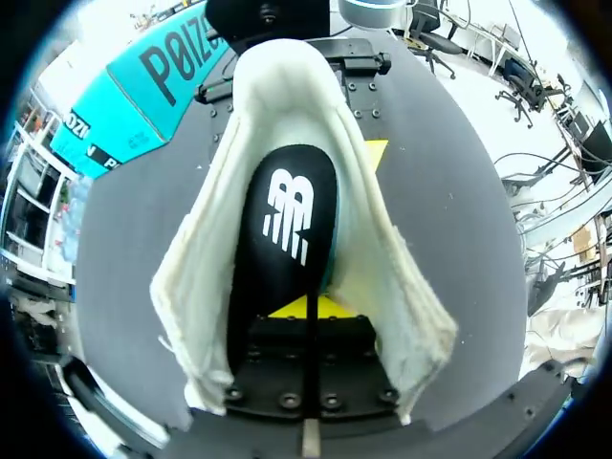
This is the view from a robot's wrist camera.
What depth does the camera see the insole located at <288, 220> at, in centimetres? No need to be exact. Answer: ~11 cm
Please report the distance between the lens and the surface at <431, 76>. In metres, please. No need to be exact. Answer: ~0.23 m
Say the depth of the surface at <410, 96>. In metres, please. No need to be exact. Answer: ~0.20 m
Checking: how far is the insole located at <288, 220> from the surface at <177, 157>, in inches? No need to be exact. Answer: ~8 in
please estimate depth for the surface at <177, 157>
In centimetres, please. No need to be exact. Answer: ~20 cm
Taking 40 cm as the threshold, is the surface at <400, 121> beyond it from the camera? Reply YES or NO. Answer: NO
